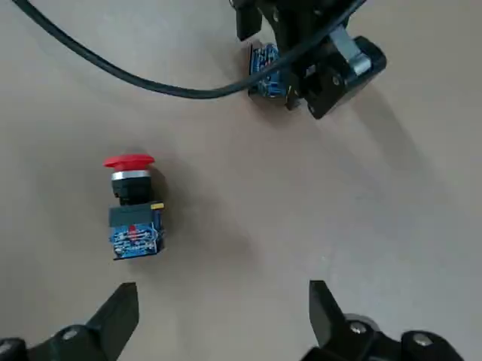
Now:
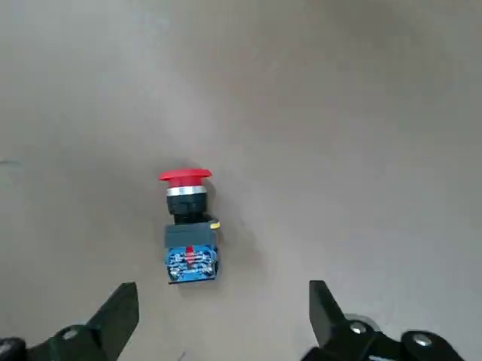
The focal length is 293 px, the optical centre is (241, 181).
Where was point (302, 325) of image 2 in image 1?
[244, 296]
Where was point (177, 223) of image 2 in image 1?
[122, 204]
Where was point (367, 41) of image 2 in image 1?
hidden
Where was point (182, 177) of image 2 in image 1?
[126, 163]
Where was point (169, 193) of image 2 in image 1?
[114, 177]
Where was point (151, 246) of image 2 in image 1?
[103, 228]
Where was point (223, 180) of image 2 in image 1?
[169, 166]
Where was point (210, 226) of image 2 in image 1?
[151, 207]
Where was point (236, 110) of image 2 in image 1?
[181, 100]
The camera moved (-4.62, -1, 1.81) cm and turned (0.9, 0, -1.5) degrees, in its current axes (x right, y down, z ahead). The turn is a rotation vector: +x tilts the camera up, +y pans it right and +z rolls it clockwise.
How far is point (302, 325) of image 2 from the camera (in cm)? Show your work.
Same point in image 1: (244, 296)
Lens distortion: small
Without the rotation = (244, 296) rotated by (-0.9, 0, 1.5) degrees = (241, 301)
Disparity in x = 241 - 302 = -61 px
Pixels from centre = 241 - 241 = 0 px
Depth = (focal length * move right - pixels from centre * move ahead) / disparity = (293 * (-4.62) - 0 * 1.81) / (-61) = (-1353.66 - 0) / (-61) = -1353.66 / (-61) = 22.2 cm
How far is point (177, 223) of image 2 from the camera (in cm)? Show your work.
Same point in image 1: (122, 204)
Lens distortion: small
Without the rotation = (122, 204) rotated by (-0.9, 0, 1.5) degrees = (121, 206)
Disparity in x = 121 - 177 = -56 px
Pixels from centre = 121 - 241 = -120 px
Depth = (focal length * move right - pixels from centre * move ahead) / disparity = (293 * (-4.62) - (-120) * 1.81) / (-56) = (-1353.66 - (-217.2)) / (-56) = -1136.46 / (-56) = 20.3 cm
